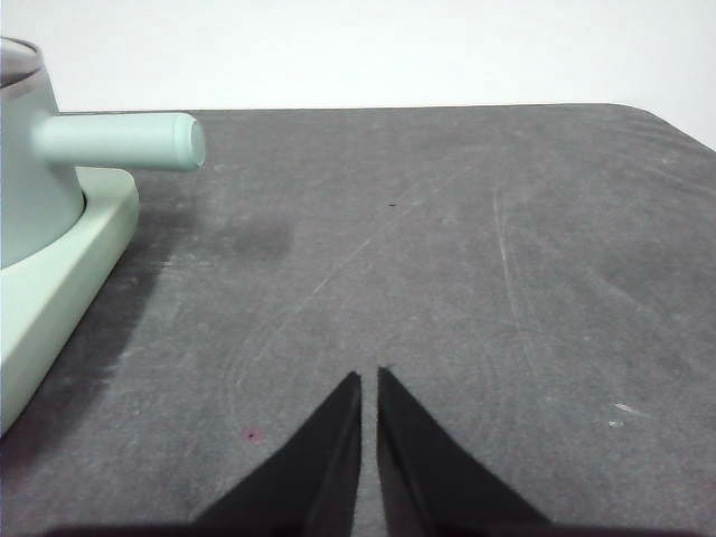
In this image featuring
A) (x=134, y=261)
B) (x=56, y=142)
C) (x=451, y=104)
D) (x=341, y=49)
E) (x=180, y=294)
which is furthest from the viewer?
(x=451, y=104)

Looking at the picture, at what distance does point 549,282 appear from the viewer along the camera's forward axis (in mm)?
358

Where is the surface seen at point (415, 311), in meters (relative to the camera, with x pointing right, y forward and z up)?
(0.032, 0.329, -0.029)

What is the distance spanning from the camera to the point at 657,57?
68.1 cm

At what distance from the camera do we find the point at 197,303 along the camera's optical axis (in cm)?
33.3

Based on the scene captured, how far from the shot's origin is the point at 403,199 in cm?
46.6

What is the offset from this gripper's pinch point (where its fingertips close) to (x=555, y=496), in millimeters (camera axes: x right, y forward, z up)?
(82, 100, -72)

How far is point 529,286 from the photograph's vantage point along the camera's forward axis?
35.4 cm

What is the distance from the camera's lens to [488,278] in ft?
1.189

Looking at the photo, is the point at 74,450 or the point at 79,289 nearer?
the point at 74,450

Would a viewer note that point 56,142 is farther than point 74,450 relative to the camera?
Yes

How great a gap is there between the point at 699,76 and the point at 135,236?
745 millimetres

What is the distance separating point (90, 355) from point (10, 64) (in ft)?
0.528

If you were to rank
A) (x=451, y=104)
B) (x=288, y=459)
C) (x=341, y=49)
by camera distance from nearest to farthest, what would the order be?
(x=288, y=459), (x=341, y=49), (x=451, y=104)

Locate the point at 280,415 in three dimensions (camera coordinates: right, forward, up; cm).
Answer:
(-4.4, 25.8, -7.6)

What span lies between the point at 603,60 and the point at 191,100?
55.5 cm

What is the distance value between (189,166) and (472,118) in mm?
480

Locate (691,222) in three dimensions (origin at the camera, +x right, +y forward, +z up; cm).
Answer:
(28.0, 43.7, 3.9)

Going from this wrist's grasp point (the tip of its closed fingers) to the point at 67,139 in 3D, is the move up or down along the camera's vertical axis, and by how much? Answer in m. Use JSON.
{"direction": "up", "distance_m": 0.097}

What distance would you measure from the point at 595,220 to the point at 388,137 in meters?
0.268

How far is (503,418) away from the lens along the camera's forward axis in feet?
0.846

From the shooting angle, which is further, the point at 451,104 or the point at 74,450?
the point at 451,104

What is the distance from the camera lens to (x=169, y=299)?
0.337 metres

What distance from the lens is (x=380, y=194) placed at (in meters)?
0.474

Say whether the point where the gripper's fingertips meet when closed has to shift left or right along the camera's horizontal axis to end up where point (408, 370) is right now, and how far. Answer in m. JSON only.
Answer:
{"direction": "right", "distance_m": 0.023}

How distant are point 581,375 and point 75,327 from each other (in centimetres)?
28.7

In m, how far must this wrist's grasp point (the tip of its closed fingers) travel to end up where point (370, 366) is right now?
0.167
